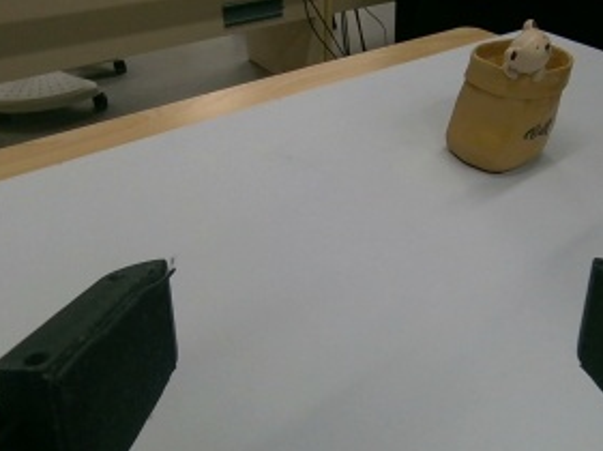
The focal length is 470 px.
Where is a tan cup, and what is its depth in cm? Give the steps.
Position in the image: (503, 117)
Opposite edges: (462, 89), (554, 119)
Apparent span = sqrt((554 - 462)**2 + (119 - 89)**2) = 97 px
Physical span ~ 7.1 cm
Distance from the camera = focal length * physical span / apparent span = 470 * 7.1 / 97 = 34.4 cm
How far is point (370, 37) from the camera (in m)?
1.952
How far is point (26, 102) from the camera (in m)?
1.572
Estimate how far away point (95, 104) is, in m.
1.745
